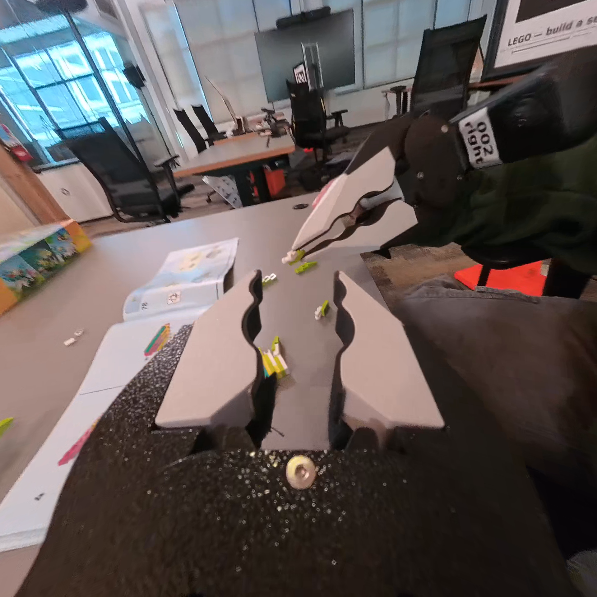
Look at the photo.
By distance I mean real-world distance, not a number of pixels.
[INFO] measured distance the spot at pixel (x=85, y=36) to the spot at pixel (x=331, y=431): 277 inches
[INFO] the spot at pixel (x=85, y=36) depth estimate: 166 inches
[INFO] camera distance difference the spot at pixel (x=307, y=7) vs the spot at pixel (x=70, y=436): 186 inches
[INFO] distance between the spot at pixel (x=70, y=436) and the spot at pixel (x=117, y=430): 8 inches
